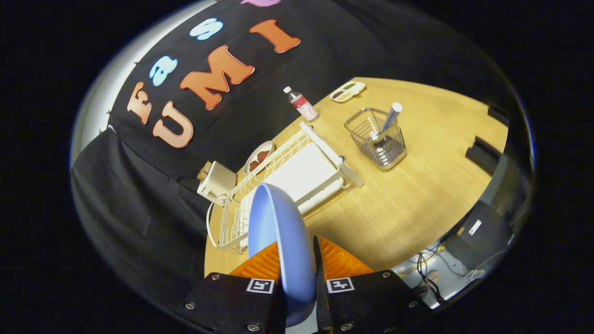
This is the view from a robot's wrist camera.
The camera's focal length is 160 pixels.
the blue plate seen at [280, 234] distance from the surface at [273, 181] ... 16 in
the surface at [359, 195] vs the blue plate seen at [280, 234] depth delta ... 7 in
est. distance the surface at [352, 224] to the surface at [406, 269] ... 5 in
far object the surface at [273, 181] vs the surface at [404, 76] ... The surface at [404, 76]
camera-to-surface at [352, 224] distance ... 9 in
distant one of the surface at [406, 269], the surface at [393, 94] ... The surface at [393, 94]
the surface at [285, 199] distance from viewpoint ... 5 in
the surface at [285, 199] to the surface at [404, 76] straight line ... 42 in
